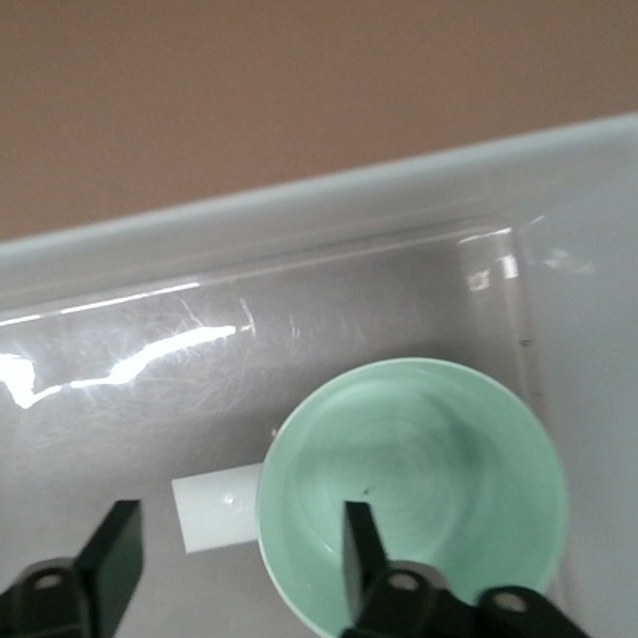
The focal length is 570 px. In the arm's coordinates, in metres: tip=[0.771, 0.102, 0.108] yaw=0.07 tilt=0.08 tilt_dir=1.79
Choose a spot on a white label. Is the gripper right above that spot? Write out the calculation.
White label: pixel (218, 508)
Going straight down, the gripper lands at: (253, 490)
Error right in the image ≈ -0.019 m
Error up in the image ≈ -0.018 m
Image right, in the arm's axes = (cos(yaw), sin(yaw)) = (cos(0.07), sin(0.07)) = (0.998, 0.070)
Image up, in the arm's axes = (-sin(yaw), cos(yaw)) = (-0.070, 0.998)
Move = error right × image right + error up × image up = -0.019 × (0.998, 0.070) + (-0.018) × (-0.070, 0.998) = (-0.018, -0.019) m
Target = tip + move = (0.771, 0.102) + (-0.018, -0.019) = (0.753, 0.083) m
Length of the move = √((-0.018)² + (-0.019)²) = 0.026 m
Lined up (within 0.02 m)? 0.026 ≥ 0.02, so no
